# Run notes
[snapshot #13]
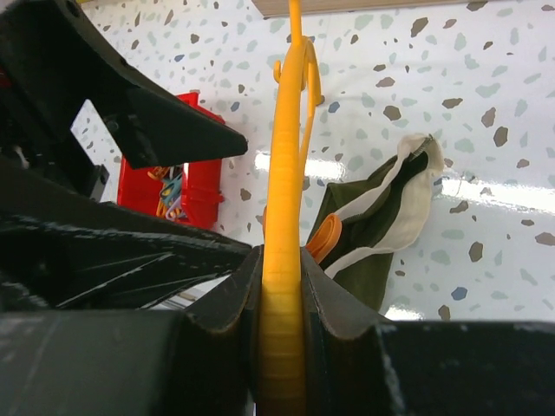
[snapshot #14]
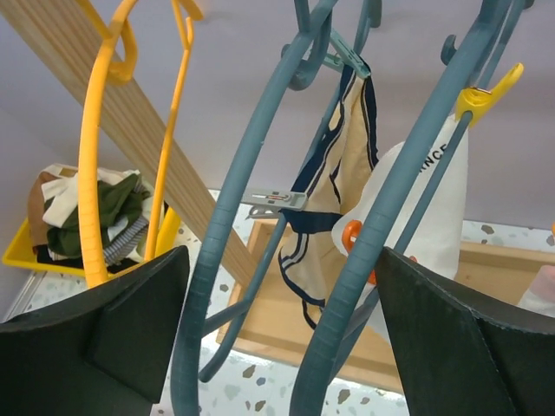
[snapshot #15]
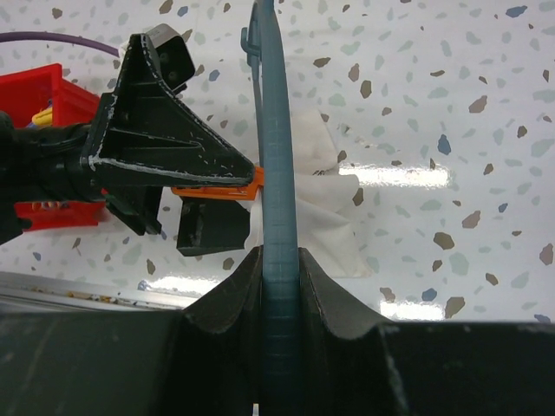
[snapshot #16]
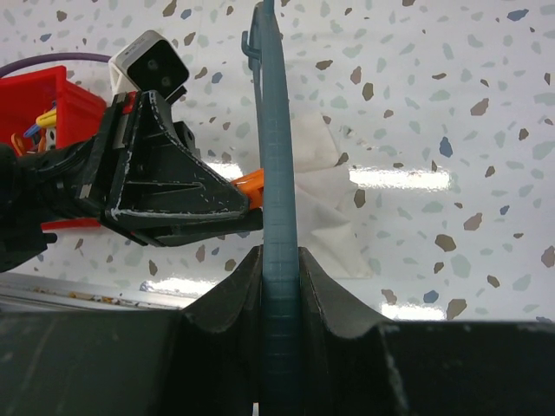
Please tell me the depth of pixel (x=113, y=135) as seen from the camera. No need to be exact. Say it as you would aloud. Twenty-two centimetres
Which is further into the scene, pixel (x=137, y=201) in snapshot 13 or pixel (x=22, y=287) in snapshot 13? Pixel (x=137, y=201) in snapshot 13
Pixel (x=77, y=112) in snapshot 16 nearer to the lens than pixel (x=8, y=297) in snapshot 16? Yes
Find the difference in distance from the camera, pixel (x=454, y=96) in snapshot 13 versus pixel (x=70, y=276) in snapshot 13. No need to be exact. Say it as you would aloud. Twenty-three centimetres
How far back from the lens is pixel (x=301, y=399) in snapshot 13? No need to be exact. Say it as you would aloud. Eight centimetres
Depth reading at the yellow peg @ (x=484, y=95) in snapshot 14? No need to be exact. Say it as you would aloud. Twenty-three centimetres
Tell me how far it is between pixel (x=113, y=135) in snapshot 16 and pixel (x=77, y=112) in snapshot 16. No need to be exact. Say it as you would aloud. Twenty-two centimetres
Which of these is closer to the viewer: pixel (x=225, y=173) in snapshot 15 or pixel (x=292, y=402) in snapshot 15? Pixel (x=292, y=402) in snapshot 15
